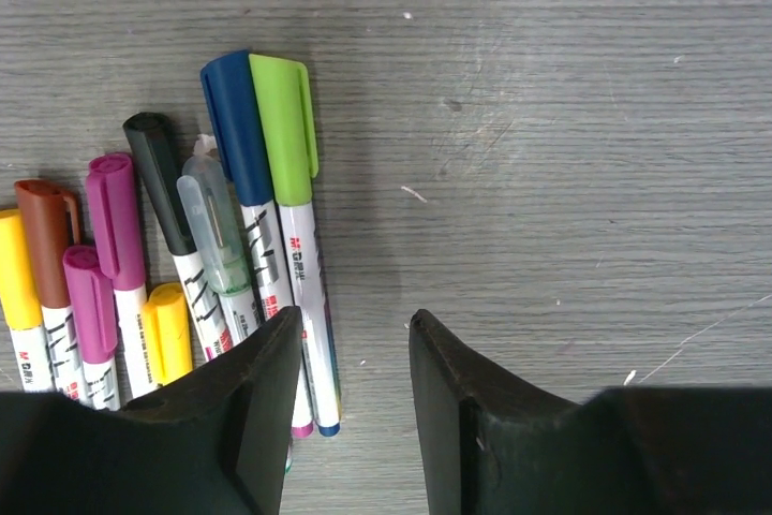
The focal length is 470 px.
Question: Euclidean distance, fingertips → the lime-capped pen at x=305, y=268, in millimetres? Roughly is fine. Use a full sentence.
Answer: Measured from the fingertips, the lime-capped pen at x=305, y=268 is 22 millimeters away.

